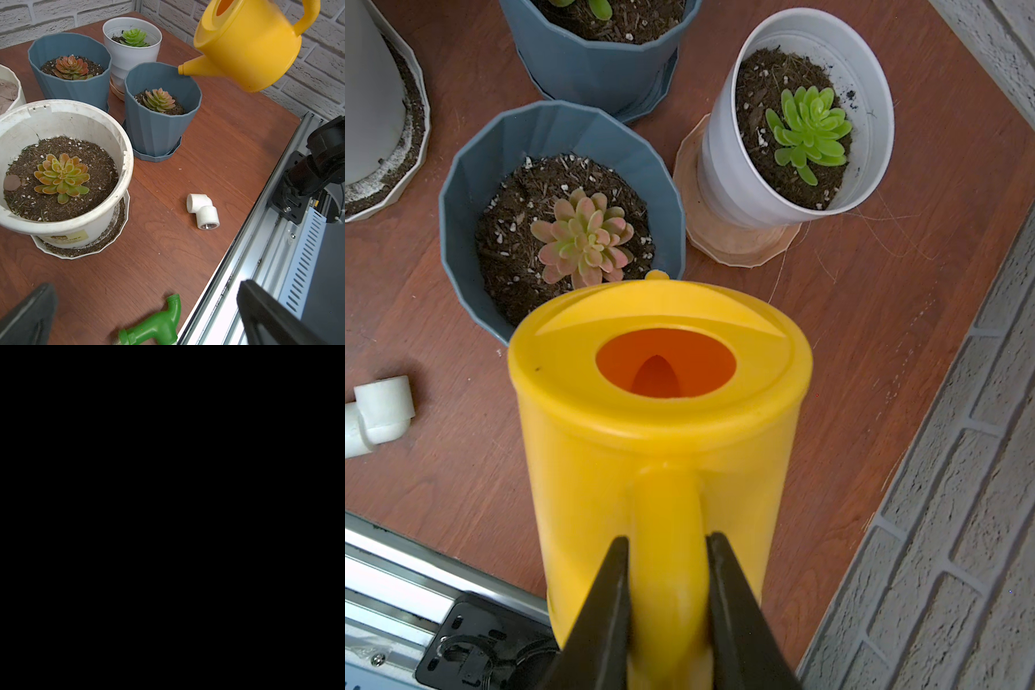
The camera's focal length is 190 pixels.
Query: 4 cm forward along the gripper axis — would that still leave it short of the green hose fitting at (157, 325)?
a. Yes
b. No
Result: a. Yes
Query: What lateral and vertical jog brings the TCP onto the line toward the green hose fitting at (157, 325)?
a. right by 1 cm, then down by 19 cm
b. right by 1 cm, then up by 19 cm
Result: a. right by 1 cm, then down by 19 cm
